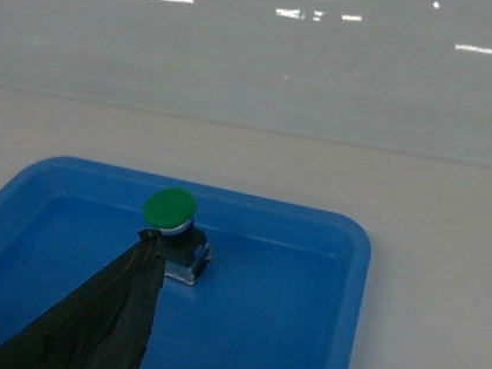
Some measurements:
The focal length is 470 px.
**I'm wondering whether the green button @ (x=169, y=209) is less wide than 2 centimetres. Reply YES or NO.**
NO

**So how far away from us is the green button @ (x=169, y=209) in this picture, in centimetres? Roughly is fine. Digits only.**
34

